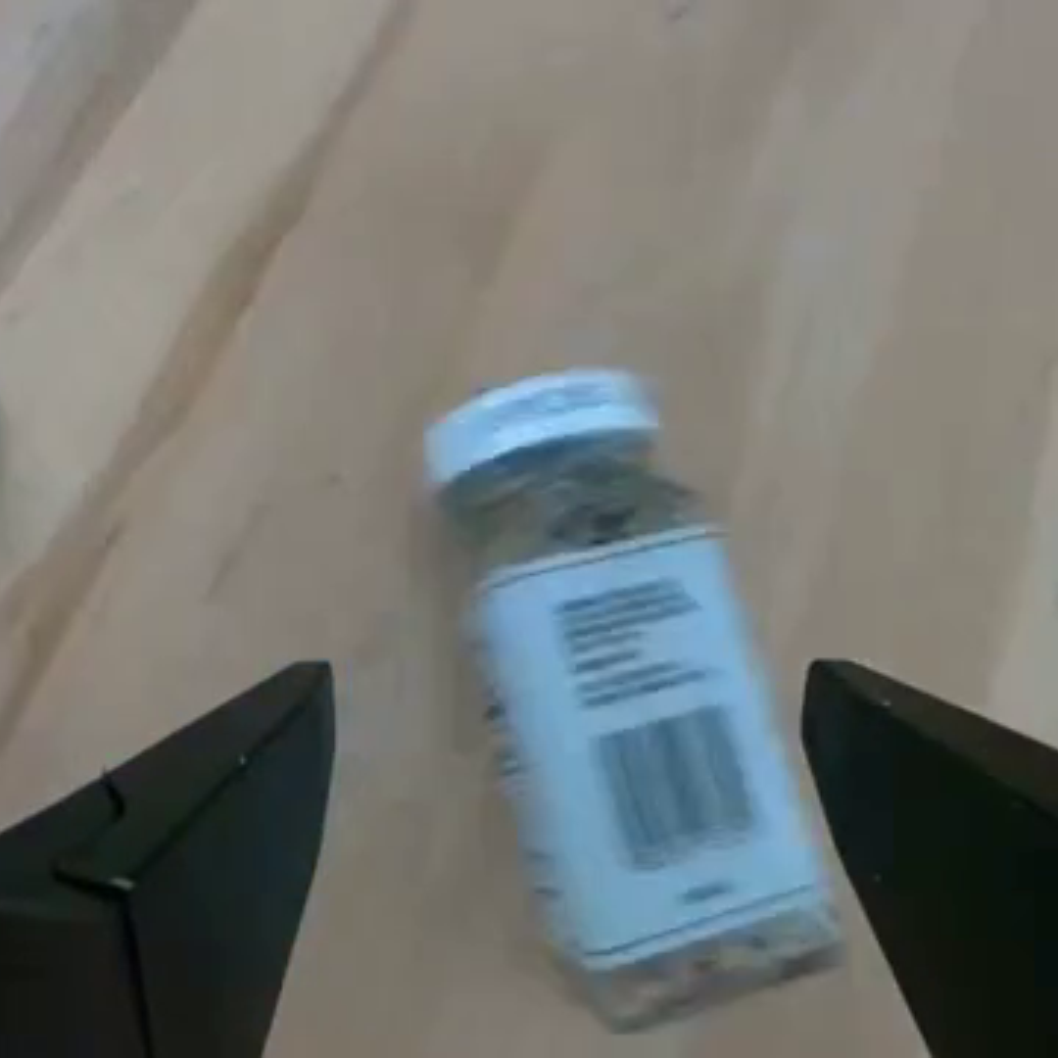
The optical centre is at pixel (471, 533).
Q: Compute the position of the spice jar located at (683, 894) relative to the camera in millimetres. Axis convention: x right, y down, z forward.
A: (32, 55, 144)
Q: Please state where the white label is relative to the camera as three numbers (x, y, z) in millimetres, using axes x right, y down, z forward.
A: (27, 39, 148)
